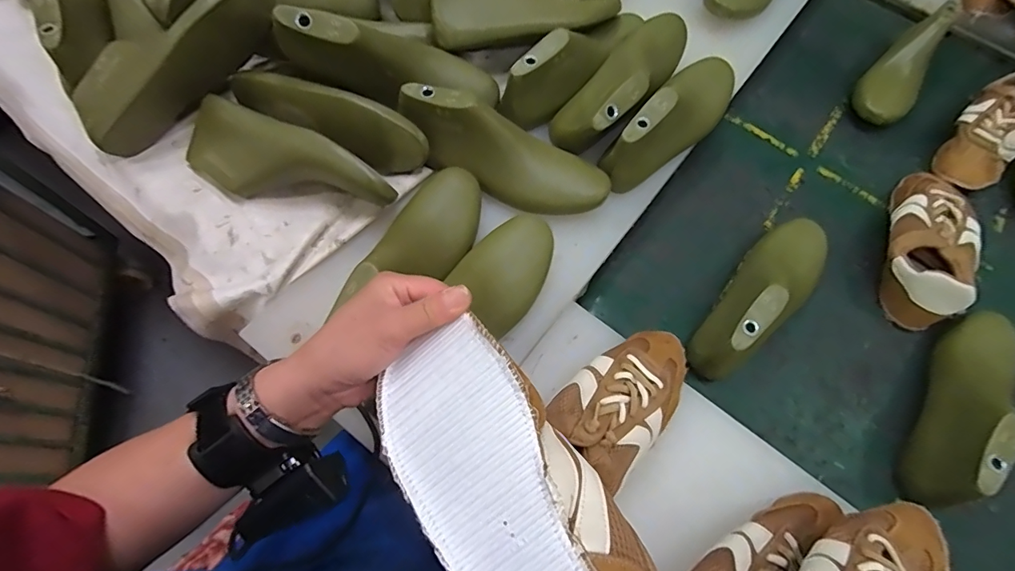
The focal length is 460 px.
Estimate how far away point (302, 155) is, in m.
0.46
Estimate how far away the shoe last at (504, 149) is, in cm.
51.9
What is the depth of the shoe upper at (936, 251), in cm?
58.6
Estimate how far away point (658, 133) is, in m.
0.52
